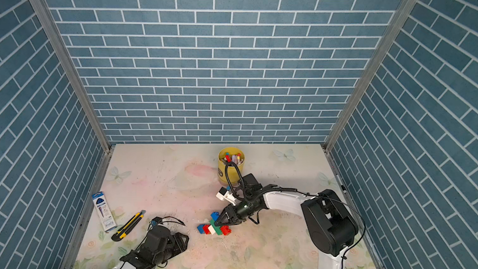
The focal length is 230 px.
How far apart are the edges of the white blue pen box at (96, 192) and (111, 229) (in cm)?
19.8
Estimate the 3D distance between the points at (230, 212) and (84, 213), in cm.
67.0
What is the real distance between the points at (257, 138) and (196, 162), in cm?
35.5
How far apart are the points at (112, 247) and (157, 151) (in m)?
0.52
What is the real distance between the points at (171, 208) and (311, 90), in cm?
79.8
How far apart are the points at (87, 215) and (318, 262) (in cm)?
90.1
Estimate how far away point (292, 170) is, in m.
1.14
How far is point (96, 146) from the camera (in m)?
1.19
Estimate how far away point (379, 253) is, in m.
0.92
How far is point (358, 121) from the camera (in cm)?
105.1
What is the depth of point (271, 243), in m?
0.91
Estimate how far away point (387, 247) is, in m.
0.87
